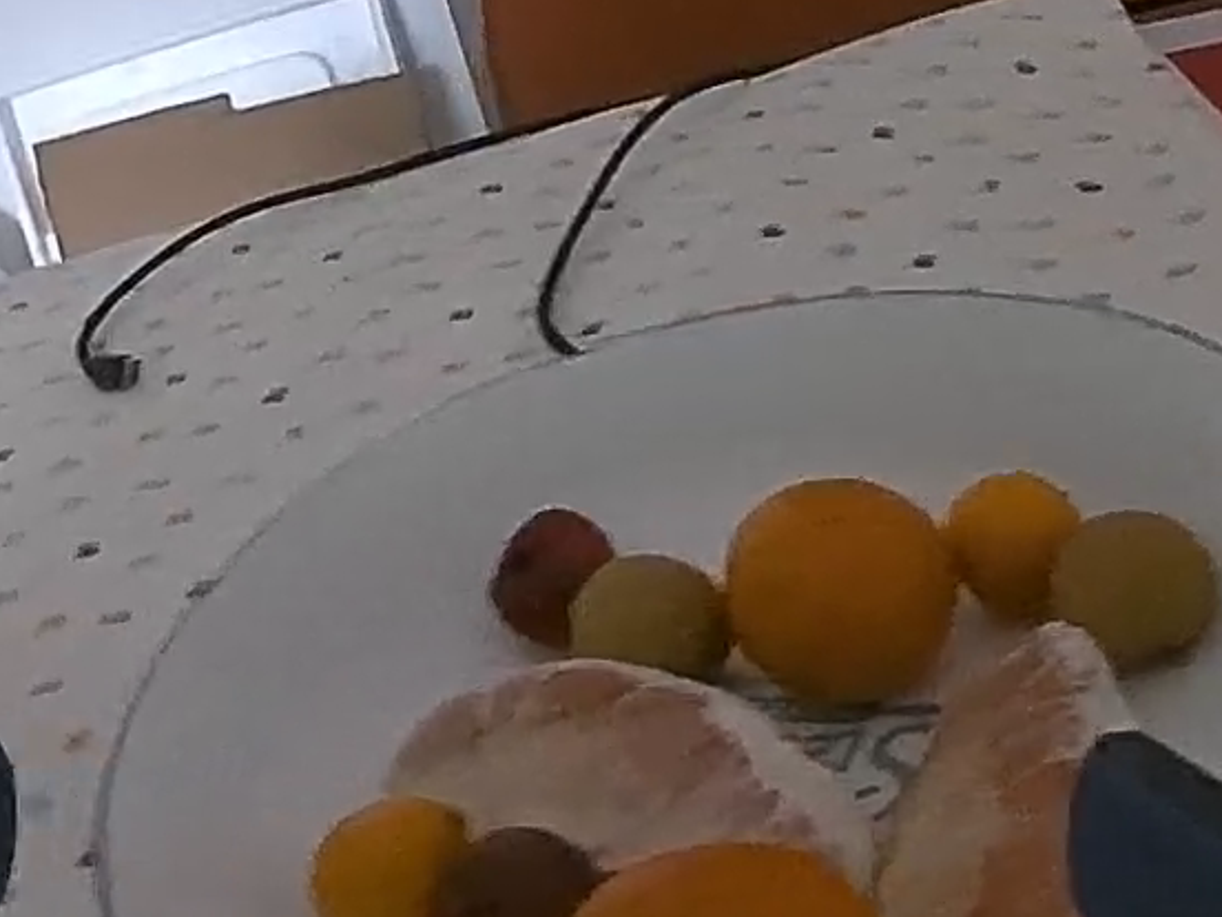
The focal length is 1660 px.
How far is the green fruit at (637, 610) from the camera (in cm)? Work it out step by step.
True size ≈ 2.7 cm
Edge pixels: (576, 598), (728, 628)
Size in the image = sqrt((728 - 576)^2 + (628 - 598)^2) = 155 px
Depth = focal length * true size / size in the image = 1660 * 2.7 / 155 = 28.9 cm
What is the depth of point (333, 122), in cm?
174.3
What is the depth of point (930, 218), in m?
0.437
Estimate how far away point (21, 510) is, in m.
0.435
